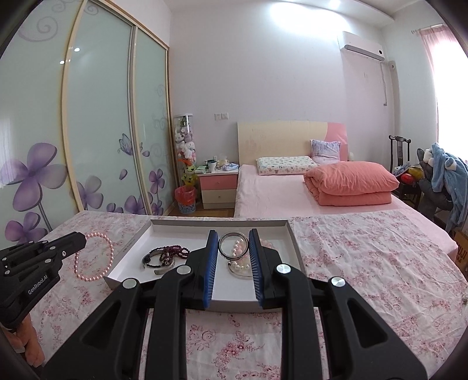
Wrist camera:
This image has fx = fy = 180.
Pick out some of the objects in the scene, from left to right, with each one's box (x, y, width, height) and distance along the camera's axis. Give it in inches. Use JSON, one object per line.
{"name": "white rectangular tray", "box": [104, 219, 201, 93], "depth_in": 9.5}
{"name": "red trash bin", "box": [175, 185, 21, 29], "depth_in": 80.0}
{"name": "pink nightstand", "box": [198, 169, 40, 40], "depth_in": 82.2}
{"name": "white patterned pillow", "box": [257, 156, 59, 19], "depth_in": 71.3}
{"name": "pink folded quilt", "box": [304, 161, 95, 35], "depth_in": 40.7}
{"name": "pink folded quilt", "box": [304, 178, 87, 28], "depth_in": 44.4}
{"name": "white patterned pillow", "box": [310, 139, 30, 26], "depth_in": 78.2}

